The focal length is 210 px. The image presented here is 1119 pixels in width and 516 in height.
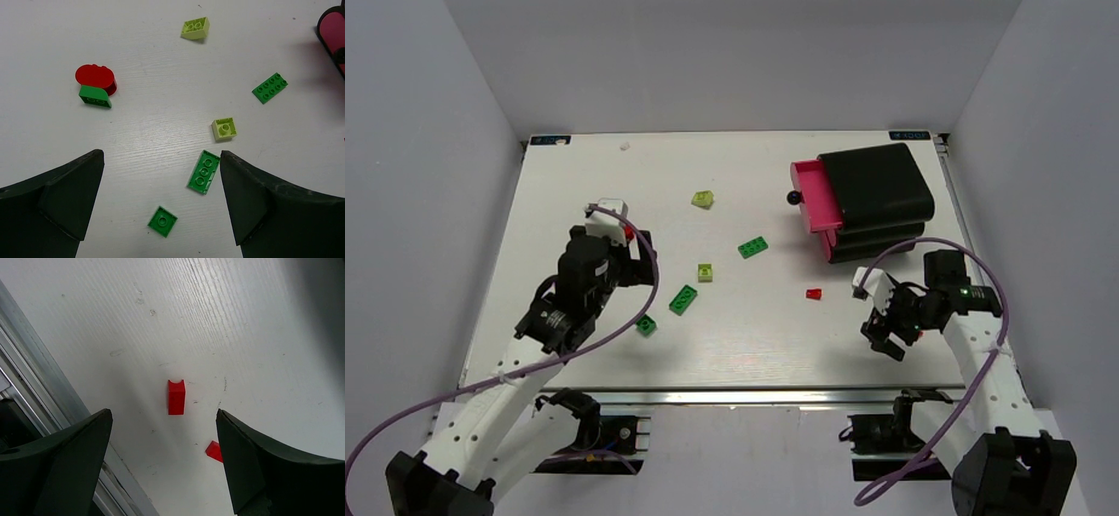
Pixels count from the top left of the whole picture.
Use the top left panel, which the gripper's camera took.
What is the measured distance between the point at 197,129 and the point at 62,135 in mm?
224

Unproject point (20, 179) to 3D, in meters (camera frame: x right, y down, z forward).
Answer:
(-0.227, 0.075, 0.321)

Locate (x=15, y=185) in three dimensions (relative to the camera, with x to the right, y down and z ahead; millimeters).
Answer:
(-60, 21, 83)

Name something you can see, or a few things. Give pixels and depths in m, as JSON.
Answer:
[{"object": "small dark green square brick", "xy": [162, 221], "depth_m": 0.308}, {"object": "green plate", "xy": [203, 170], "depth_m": 0.340}, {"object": "lime brick", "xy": [223, 129], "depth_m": 0.358}]

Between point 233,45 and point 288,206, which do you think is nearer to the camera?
point 288,206

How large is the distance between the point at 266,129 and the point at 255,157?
2.26 inches

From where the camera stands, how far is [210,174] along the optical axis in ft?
1.113

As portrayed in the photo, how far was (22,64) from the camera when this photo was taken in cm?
37.5

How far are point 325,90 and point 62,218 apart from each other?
19.11 inches

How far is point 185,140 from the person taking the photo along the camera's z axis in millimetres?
358

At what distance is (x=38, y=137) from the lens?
0.341 m

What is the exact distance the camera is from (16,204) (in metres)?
0.066

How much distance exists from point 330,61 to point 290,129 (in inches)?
7.22

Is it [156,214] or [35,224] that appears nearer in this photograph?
[35,224]

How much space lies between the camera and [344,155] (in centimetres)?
37.1

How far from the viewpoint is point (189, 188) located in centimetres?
33.6

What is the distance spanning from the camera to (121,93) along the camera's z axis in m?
0.373

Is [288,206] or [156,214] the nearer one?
[288,206]
